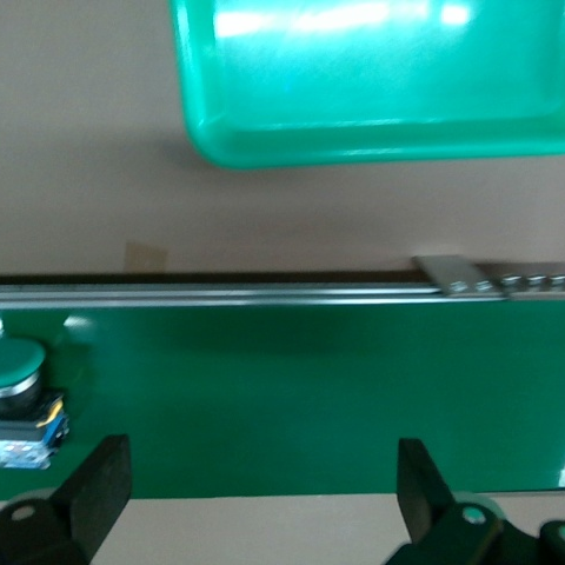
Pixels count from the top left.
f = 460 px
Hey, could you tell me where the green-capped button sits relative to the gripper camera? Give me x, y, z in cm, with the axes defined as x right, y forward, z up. (-16.9, 25.9, -4.5)
